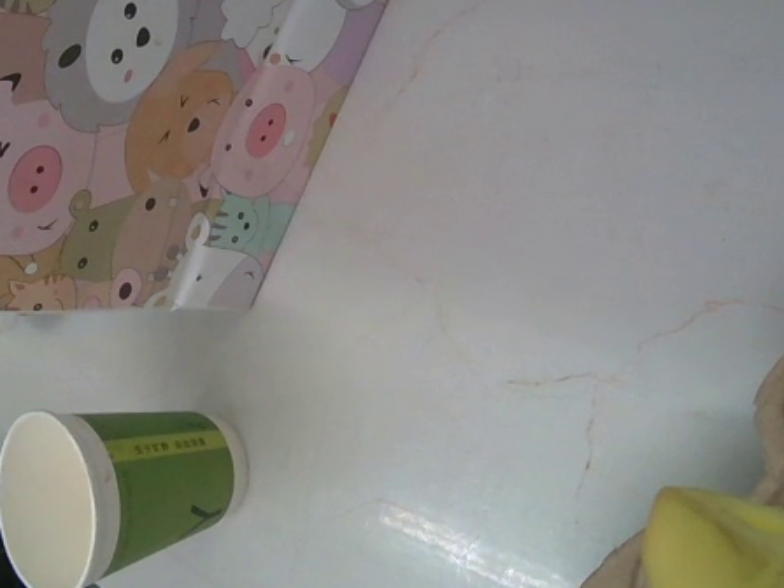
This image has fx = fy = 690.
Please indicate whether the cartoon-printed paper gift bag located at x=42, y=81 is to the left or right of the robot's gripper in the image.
Left
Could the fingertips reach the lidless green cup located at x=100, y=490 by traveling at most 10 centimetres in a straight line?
No
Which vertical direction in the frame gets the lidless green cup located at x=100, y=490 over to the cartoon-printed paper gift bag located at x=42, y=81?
Up
